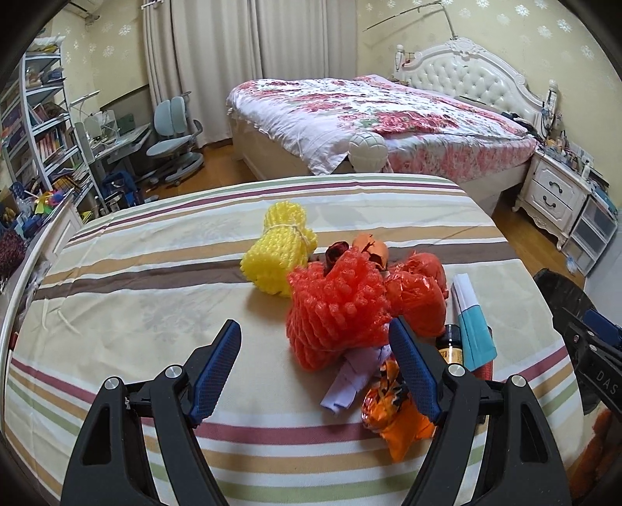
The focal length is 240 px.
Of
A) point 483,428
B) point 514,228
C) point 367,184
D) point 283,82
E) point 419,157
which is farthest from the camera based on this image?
point 283,82

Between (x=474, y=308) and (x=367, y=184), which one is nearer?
(x=474, y=308)

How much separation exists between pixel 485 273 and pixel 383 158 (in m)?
0.373

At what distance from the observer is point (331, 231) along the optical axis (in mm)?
251

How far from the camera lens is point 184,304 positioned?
0.191 metres

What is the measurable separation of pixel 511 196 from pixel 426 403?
2.132 meters

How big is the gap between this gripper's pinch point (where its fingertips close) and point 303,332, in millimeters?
11

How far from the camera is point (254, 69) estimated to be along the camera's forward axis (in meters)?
1.903

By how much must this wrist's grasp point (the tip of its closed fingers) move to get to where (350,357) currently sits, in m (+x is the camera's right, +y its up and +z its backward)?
(0.022, -0.022, -0.002)

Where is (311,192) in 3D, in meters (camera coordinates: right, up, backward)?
(-0.004, 0.092, -0.309)

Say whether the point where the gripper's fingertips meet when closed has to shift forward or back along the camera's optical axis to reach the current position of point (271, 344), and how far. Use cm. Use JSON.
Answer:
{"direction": "forward", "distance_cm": 3.4}

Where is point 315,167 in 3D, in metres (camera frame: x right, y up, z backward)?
(0.004, 0.230, -0.551)

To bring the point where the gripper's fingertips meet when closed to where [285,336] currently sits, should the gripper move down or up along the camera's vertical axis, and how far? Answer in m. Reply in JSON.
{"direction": "down", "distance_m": 0.020}

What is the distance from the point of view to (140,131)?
1442 mm

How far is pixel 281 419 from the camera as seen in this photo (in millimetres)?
126

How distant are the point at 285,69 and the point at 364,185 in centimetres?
274.5

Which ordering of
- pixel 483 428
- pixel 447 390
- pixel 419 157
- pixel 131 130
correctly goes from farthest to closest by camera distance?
pixel 131 130, pixel 419 157, pixel 483 428, pixel 447 390

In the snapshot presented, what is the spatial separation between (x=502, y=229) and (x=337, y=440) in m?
1.697

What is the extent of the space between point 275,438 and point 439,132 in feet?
2.834

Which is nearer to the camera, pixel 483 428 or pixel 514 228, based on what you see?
pixel 483 428

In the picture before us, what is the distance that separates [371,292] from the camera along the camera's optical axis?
0.110 meters

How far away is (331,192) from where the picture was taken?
0.309 meters

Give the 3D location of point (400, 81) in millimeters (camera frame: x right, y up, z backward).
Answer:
(984, 2052, -2005)

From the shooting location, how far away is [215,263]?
0.226m

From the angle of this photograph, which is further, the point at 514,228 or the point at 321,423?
the point at 514,228

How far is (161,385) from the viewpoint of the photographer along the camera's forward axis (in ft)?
0.200

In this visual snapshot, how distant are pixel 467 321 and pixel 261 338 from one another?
0.151 metres
